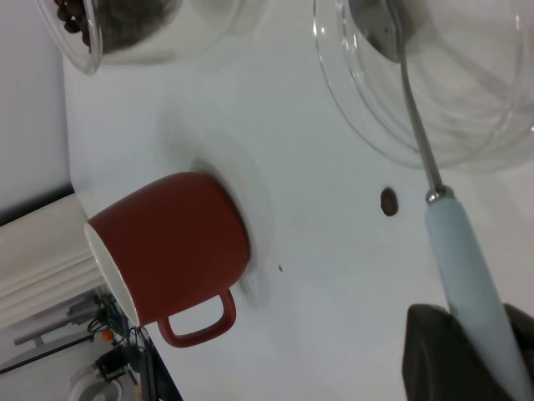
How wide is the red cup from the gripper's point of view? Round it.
11 centimeters
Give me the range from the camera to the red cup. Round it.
32 centimeters
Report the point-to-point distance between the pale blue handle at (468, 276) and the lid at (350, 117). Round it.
11 centimeters
